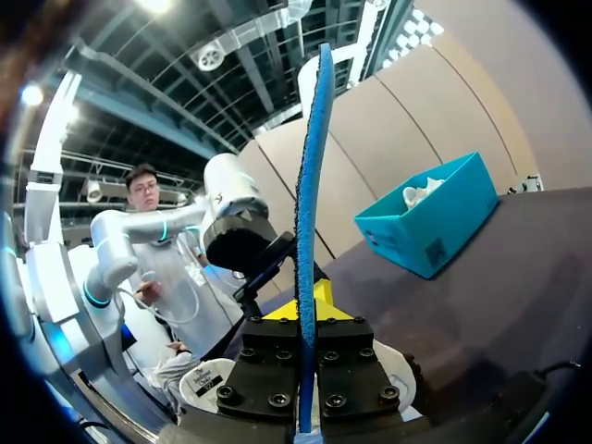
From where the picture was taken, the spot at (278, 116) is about 5.55 metres away.
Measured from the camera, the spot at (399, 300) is 0.33 metres away.
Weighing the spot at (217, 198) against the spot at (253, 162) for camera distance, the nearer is the spot at (217, 198).
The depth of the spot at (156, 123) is 3.01 metres.
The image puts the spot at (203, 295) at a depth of 0.75 metres.
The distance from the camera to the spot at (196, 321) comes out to 0.68 metres.
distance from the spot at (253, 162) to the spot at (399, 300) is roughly 1.67 metres
